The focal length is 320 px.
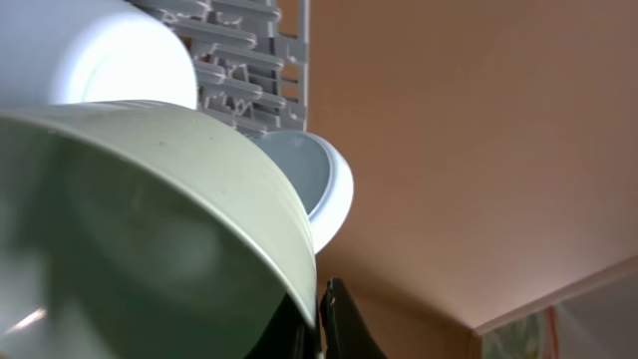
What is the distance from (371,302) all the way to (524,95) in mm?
998

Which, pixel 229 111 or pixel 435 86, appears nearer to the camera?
pixel 229 111

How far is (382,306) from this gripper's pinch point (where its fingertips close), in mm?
1263

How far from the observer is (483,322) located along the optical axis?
109.6 centimetres

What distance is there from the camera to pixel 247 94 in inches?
13.83

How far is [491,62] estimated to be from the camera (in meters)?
0.443

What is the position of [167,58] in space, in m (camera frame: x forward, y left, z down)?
(0.177, 0.084, -0.068)

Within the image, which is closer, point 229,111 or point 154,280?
point 154,280

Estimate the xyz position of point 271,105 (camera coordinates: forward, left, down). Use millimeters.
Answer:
(381, 56, -89)

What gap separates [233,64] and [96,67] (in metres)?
0.249

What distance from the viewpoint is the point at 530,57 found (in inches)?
16.67

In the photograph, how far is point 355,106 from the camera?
578 millimetres

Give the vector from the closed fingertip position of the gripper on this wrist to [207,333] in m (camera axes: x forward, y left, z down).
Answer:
(0.028, 0.042, 0.025)

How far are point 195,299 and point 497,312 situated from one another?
1139mm

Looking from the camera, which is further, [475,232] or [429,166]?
[475,232]

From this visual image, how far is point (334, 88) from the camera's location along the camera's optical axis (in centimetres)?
56.4

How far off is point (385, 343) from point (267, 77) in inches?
43.47

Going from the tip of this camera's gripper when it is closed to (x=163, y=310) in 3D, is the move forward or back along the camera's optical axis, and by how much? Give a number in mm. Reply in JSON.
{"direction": "forward", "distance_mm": 29}

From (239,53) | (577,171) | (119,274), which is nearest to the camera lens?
(119,274)

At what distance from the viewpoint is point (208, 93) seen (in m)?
0.346

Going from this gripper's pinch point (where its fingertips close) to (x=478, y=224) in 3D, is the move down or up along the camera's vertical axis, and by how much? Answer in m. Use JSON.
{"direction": "down", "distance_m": 0.064}

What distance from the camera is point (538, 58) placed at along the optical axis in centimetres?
42.0

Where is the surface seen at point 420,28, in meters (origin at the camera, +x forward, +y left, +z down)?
(0.440, -0.138, -0.208)

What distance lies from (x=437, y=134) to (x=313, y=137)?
322mm

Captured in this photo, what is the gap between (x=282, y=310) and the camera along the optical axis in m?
0.072

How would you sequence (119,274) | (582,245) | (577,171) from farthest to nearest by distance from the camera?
(582,245), (577,171), (119,274)

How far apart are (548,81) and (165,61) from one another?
0.481 metres
